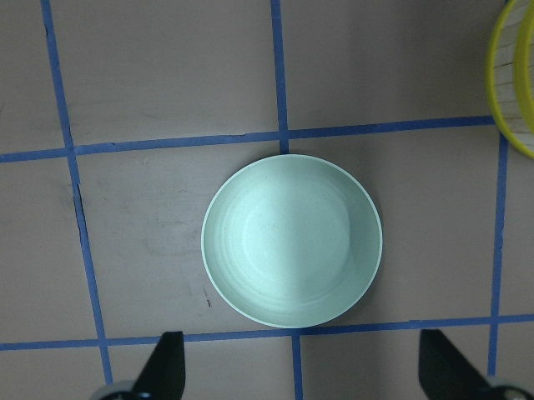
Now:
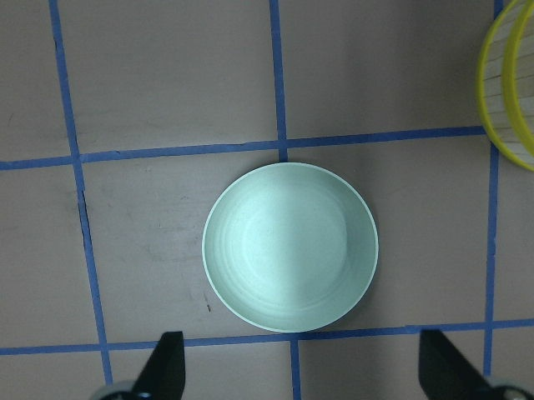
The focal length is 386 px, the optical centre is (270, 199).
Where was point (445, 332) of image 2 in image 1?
[449, 328]
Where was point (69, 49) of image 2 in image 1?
[61, 36]
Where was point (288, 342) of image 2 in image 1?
[289, 337]
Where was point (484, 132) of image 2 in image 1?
[493, 122]
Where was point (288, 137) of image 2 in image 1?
[289, 127]
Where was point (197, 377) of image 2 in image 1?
[197, 373]
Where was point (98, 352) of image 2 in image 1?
[97, 348]
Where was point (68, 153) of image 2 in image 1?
[62, 145]
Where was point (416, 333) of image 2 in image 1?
[419, 330]
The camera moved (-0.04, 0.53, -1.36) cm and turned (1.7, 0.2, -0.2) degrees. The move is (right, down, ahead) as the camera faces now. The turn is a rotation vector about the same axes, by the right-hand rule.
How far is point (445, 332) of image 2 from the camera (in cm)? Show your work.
In image 1: (449, 328)
Lens distortion: small
Corrected for the turn = (449, 328) rotated by (-1.7, -0.2, 0.2) degrees = (449, 341)
Parallax in y = 341 - 332 = 9 px, too small to triangulate
Estimated depth: about 47.8 cm
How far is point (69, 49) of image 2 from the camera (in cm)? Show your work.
In image 1: (61, 36)
Lens distortion: small
Corrected for the turn = (61, 36) rotated by (-1.7, -0.2, 0.2) degrees = (62, 48)
Parallax in x = 62 - 69 = -7 px, too small to triangulate
Estimated depth: about 43.1 cm
